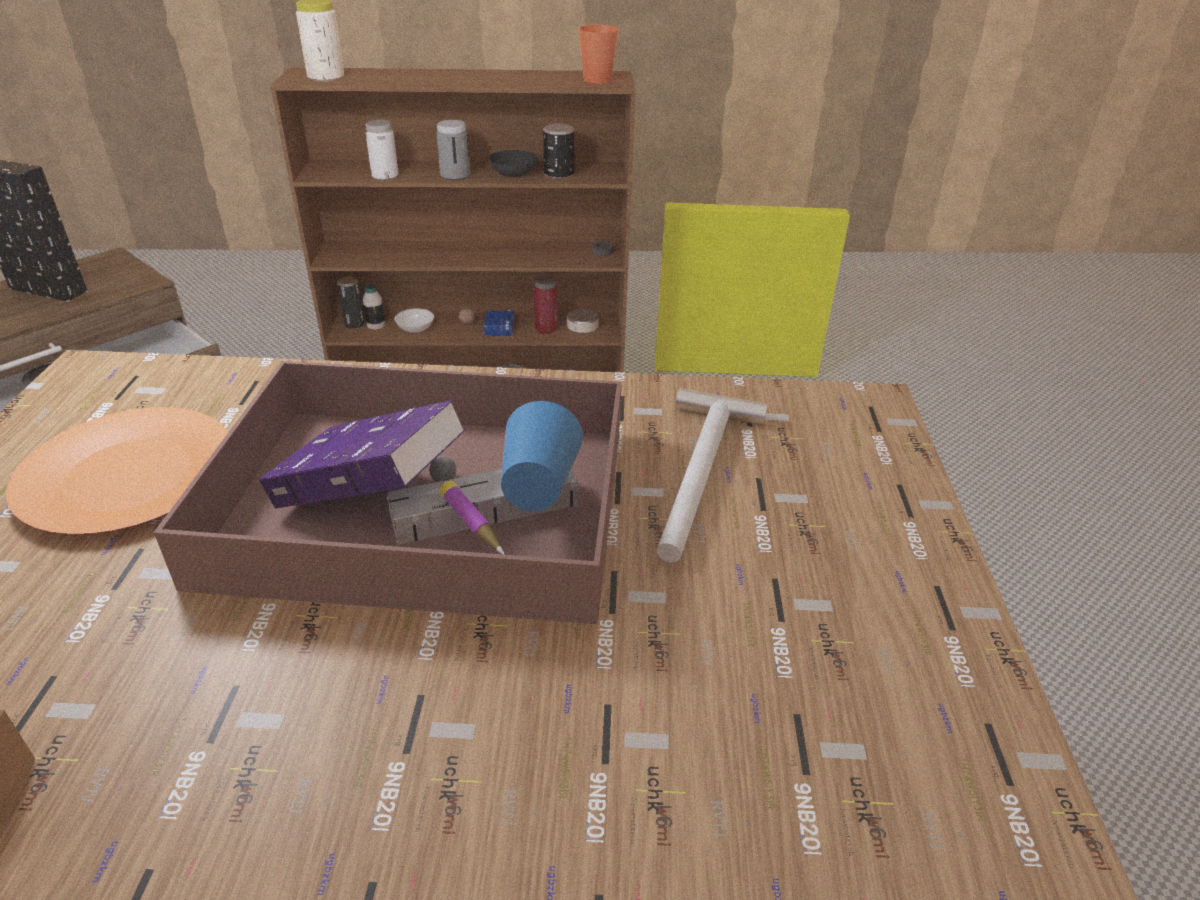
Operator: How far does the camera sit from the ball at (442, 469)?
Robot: Approx. 36.4 inches.
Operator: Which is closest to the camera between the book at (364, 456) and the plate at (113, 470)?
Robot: The book.
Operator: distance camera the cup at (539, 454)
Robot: Approx. 31.8 inches.
